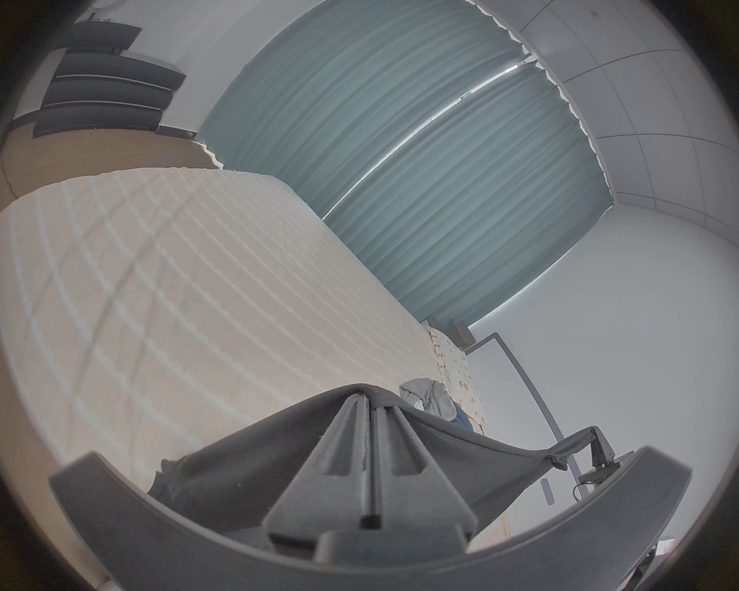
Along the optical axis, the spot at (498,290) is offset behind the spot at (305,313) by 1.135 m.
The camera depth at the spot at (310,261) is 0.787 m.
A string stretched from the spot at (305,313) to the spot at (498,290) would measure 1.823 m.
